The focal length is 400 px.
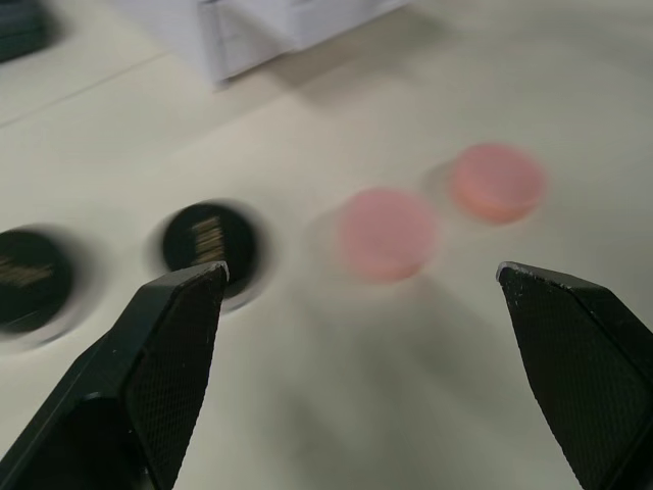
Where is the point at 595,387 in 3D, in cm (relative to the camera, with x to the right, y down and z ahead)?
(4.5, 2.4, 6.7)

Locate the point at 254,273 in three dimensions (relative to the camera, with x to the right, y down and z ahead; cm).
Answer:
(-3.8, 1.5, 20.7)

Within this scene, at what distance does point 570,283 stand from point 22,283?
0.757 feet

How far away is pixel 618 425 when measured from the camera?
0.203ft

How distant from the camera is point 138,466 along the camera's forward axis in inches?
2.36

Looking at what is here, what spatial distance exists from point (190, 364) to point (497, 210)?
0.725ft

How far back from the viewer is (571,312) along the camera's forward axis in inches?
2.88

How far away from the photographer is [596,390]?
66 mm

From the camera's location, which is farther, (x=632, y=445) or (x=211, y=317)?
(x=211, y=317)

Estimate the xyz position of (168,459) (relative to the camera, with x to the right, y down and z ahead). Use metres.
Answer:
(-0.027, 0.037, 0.067)

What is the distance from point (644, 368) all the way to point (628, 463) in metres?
0.015

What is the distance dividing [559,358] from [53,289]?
216 millimetres

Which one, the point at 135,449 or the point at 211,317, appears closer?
the point at 135,449

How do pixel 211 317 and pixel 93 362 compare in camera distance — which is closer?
pixel 93 362

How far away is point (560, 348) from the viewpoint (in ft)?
0.250

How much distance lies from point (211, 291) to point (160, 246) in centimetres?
13.3

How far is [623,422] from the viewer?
61mm

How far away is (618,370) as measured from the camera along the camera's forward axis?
2.44 inches

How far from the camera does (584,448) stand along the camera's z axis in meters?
0.069

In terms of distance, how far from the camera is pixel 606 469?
0.064 meters

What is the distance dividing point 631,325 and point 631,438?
0.71 inches

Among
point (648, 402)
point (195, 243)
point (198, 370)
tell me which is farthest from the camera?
point (195, 243)

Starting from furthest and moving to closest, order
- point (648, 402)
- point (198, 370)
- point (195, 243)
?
point (195, 243), point (198, 370), point (648, 402)
